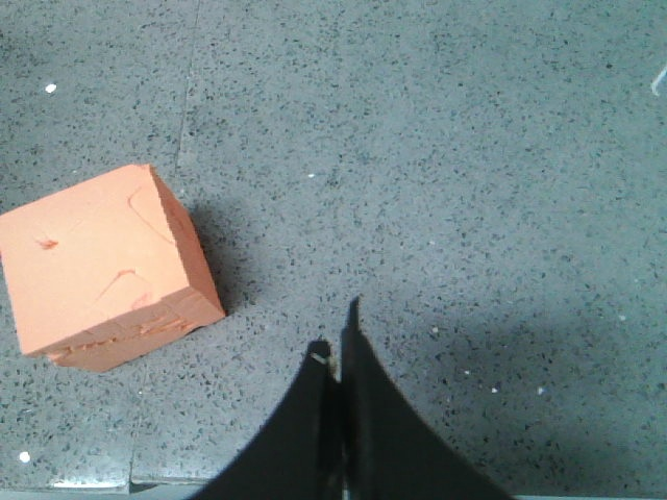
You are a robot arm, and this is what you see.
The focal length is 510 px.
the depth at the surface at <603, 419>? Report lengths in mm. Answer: About 225 millimetres
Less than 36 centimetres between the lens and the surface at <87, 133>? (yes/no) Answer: Yes
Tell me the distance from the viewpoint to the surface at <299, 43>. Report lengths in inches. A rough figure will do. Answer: About 12 inches
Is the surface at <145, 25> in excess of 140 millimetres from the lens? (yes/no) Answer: Yes
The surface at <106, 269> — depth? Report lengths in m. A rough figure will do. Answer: About 0.20 metres
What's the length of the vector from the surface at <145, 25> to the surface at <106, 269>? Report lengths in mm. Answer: About 186 millimetres
